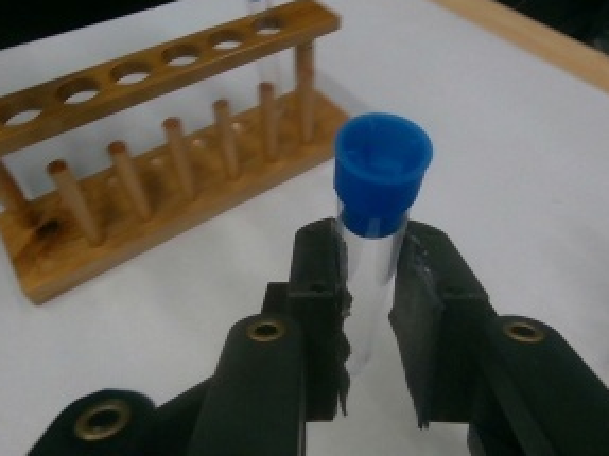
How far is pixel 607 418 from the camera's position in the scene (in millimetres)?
51

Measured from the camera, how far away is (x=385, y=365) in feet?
0.780

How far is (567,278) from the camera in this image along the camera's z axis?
270mm

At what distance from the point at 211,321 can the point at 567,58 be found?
0.442 meters

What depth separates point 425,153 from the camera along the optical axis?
0.063 meters

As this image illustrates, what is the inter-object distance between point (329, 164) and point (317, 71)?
0.396 feet

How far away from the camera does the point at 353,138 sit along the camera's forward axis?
0.215ft

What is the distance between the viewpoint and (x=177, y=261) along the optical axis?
0.282 metres

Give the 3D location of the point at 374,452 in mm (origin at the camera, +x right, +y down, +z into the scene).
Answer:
(33, 105, 211)

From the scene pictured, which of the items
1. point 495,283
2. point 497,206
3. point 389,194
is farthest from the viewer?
point 497,206

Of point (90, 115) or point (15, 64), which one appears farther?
point (15, 64)

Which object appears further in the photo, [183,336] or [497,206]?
[497,206]

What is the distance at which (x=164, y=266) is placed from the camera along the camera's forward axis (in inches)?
11.00

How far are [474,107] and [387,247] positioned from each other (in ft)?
1.123

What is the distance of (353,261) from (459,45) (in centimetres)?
42.5

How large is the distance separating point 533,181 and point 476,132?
0.061 meters

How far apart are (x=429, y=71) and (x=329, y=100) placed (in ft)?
0.333

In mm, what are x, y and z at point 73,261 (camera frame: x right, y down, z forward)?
(-131, 19, 266)

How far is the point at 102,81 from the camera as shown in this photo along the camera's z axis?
253mm

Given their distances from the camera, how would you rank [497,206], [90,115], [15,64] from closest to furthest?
1. [90,115]
2. [497,206]
3. [15,64]

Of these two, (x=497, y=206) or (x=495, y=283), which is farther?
(x=497, y=206)

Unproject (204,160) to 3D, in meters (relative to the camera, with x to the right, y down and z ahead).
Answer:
(-0.067, -0.046, 0.317)

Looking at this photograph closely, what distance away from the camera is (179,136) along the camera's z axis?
25.2 centimetres
